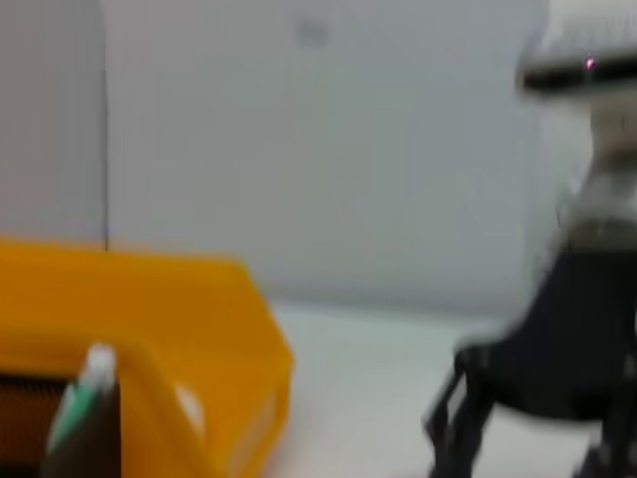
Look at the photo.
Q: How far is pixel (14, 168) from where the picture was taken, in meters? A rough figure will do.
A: Approximately 0.66 meters.
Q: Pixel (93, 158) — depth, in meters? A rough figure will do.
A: Approximately 0.80 meters.
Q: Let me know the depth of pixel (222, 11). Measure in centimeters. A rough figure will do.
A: Approximately 78 centimeters.
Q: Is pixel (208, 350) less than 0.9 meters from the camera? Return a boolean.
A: True
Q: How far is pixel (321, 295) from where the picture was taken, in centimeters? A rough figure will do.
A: Approximately 82 centimeters.
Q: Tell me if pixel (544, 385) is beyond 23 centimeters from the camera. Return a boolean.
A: True
